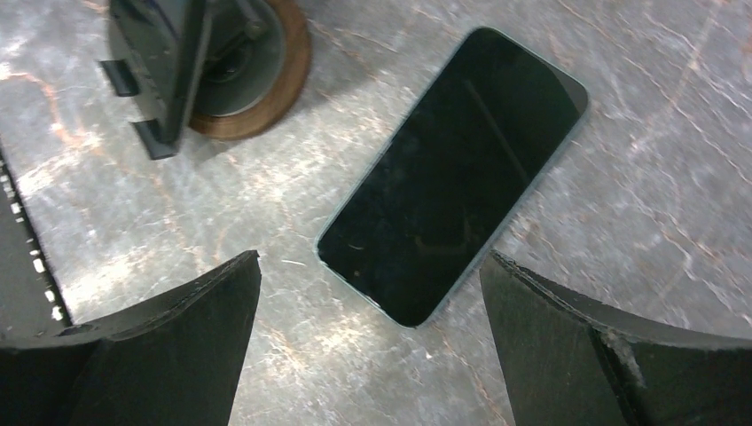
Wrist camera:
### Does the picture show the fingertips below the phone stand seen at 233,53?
yes

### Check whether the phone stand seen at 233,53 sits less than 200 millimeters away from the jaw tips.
yes

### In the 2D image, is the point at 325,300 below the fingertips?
yes

